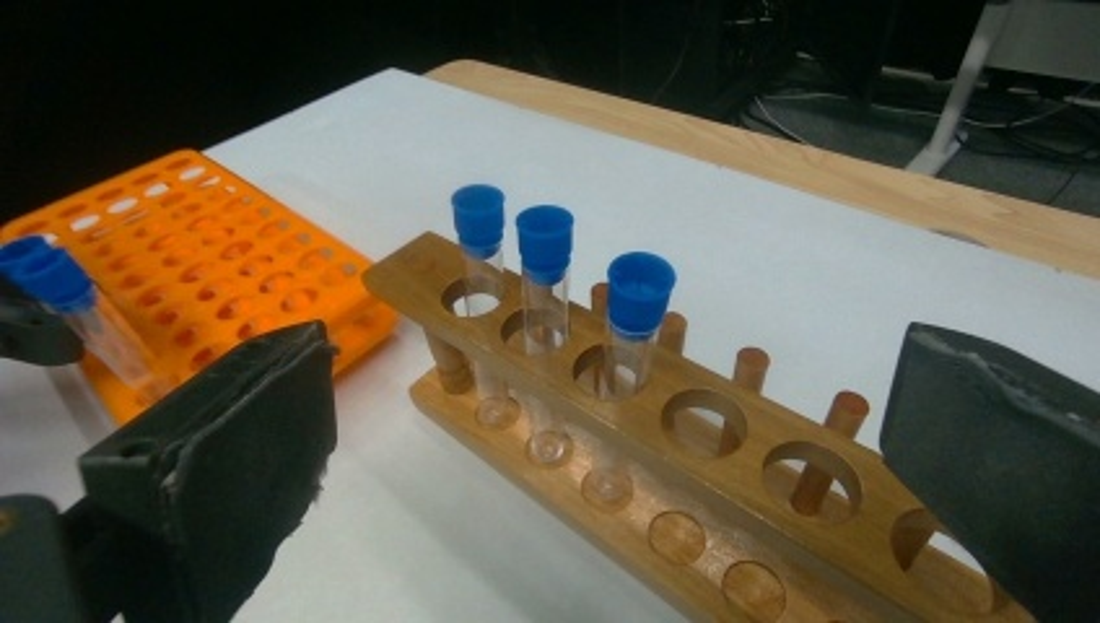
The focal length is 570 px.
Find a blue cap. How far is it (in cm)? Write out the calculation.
Location: (543, 221)
Opposite edges: (544, 206), (544, 284)
Apparent span = 284 - 206 = 78 px
Real span ~ 2.2 cm
Depth = focal length * real span / apparent span = 570 * 2.2 / 78 = 16.1 cm
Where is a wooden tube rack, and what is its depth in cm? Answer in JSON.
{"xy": [751, 556], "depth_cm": 19.3}
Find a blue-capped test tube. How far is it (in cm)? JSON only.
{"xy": [639, 271], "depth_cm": 14.1}
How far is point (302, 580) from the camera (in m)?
0.218
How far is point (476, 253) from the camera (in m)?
0.178
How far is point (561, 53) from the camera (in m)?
1.570
